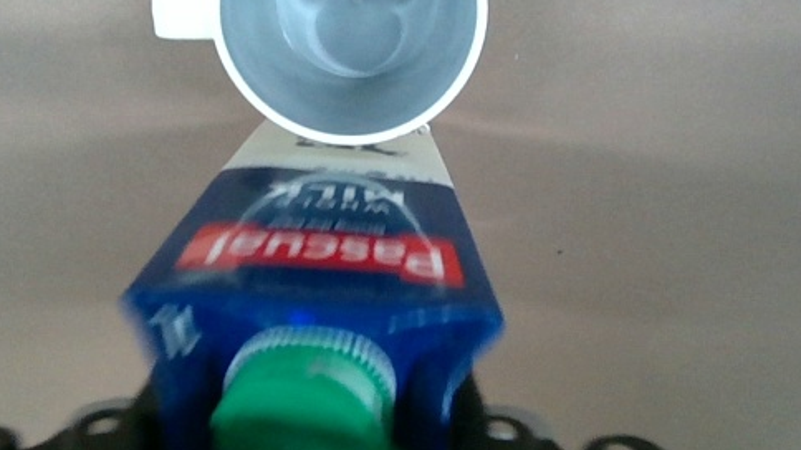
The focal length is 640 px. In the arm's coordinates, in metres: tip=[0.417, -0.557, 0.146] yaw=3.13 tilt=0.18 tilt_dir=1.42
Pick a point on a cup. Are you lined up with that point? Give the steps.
Cup: pixel (350, 4)
Spot straight below the gripper: (345, 197)
Offset right in the picture ≈ 0.005 m
Offset up in the picture ≈ 0.091 m
Picture right, in the arm's axes = (cos(yaw), sin(yaw)) = (cos(3.13), sin(3.13)) = (-1.000, 0.012)
Picture up, in the arm's axes = (-sin(yaw), cos(yaw)) = (-0.012, -1.000)
Move = offset right × picture right + offset up × picture up = 0.005 × (-1.000, 0.012) + 0.091 × (-0.012, -1.000) = (-0.006, -0.091) m
Goal = tip + move = (0.417, -0.557) + (-0.006, -0.091) = (0.411, -0.648) m
Length of the move = √((-0.006)² + (-0.091)²) = 0.091 m
Lined up (within 0.02 m)? 0.091 ≥ 0.02, so no
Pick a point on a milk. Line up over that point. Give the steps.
Milk: pixel (316, 318)
Spot straight below the gripper: (345, 197)
Offset right in the picture ≈ 0.005 m, after correcting for the viewing angle (in raw pixels, the point is left of the landing spot)
Offset up in the picture ≈ 0.045 m, after correcting for the viewing angle (in raw pixels, the point is below the landing spot)
Picture right, in the arm's axes = (cos(yaw), sin(yaw)) = (cos(3.13), sin(3.13)) = (-1.000, 0.012)
Picture up, in the arm's axes = (-sin(yaw), cos(yaw)) = (-0.012, -1.000)
Move = offset right × picture right + offset up × picture up = 0.005 × (-1.000, 0.012) + 0.045 × (-0.012, -1.000) = (-0.006, -0.045) m
Goal = tip + move = (0.417, -0.557) + (-0.006, -0.045) = (0.411, -0.602) m
Length of the move = √((-0.006)² + (-0.045)²) = 0.045 m
Already lined up (within 0.02 m)? 0.045 ≥ 0.02, so no
